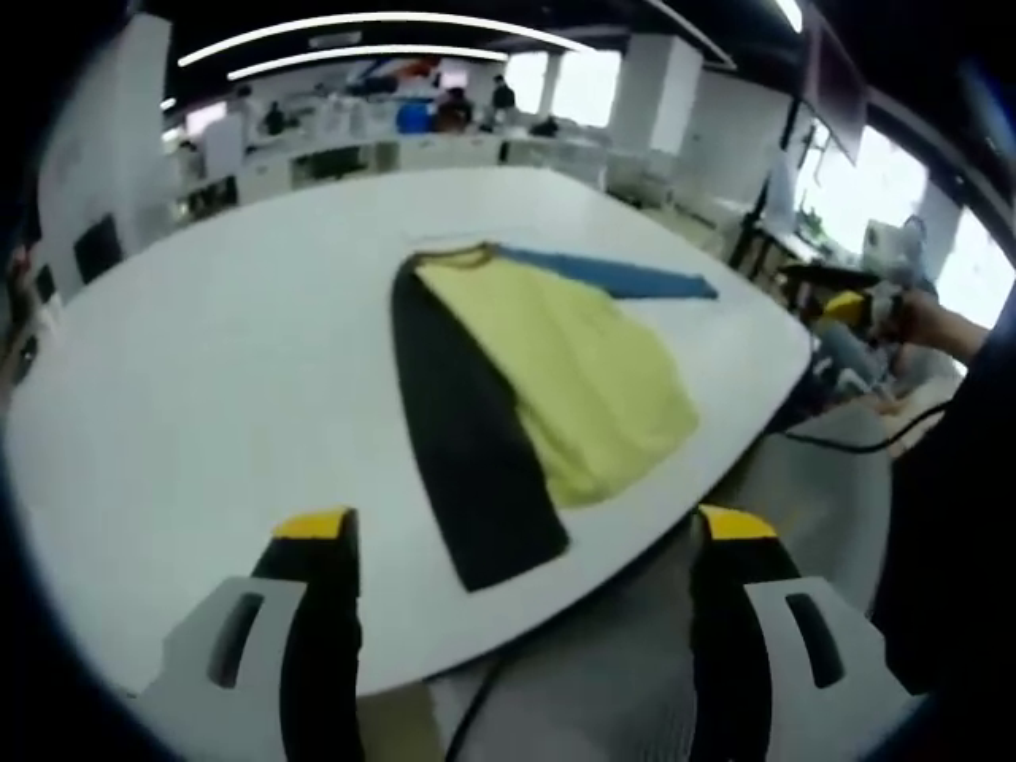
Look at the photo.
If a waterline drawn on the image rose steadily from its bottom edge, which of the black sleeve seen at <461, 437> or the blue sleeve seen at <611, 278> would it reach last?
the blue sleeve

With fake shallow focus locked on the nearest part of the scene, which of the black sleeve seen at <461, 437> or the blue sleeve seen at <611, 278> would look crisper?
the black sleeve

